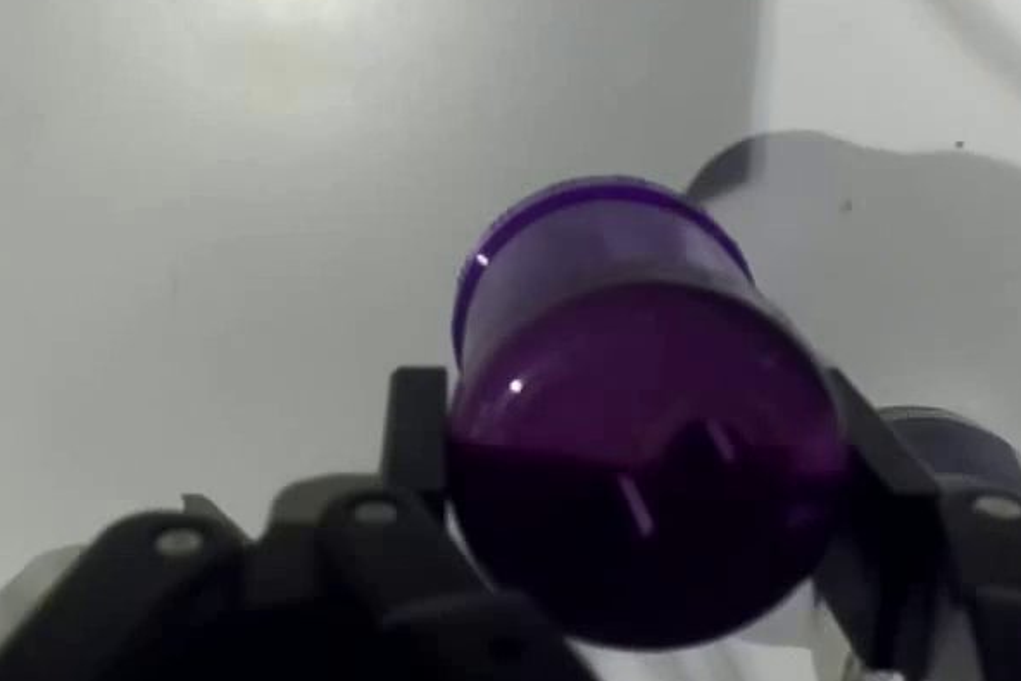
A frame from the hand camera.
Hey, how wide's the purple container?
1.7 inches

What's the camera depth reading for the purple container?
5.4 inches

